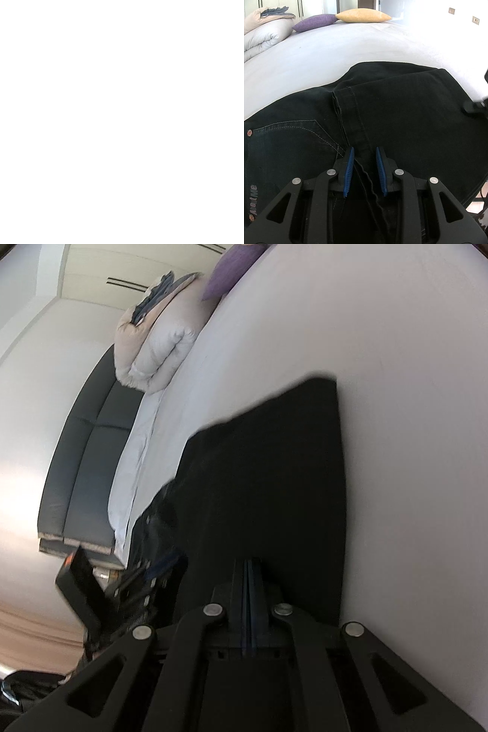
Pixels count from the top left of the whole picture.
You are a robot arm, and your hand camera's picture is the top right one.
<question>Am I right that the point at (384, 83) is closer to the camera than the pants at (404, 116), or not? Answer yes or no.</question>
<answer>no</answer>
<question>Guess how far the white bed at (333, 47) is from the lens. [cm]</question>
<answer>33.0</answer>
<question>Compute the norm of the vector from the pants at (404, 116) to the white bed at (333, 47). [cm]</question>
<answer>35.1</answer>
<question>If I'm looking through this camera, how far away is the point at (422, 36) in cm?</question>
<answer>45.6</answer>
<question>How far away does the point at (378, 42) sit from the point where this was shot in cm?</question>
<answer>35.0</answer>
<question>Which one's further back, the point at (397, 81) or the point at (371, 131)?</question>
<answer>point at (397, 81)</answer>
